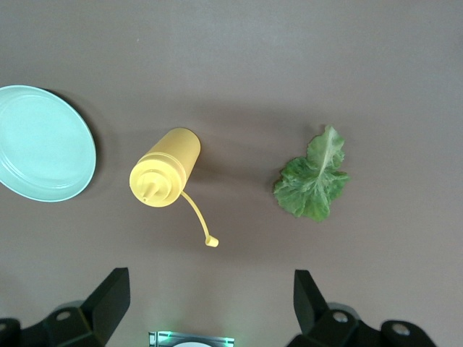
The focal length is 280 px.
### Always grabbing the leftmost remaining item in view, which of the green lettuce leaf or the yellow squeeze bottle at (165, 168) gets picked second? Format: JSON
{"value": "the green lettuce leaf"}

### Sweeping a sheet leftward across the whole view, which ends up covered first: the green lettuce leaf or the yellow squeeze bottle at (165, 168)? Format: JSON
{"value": "the green lettuce leaf"}

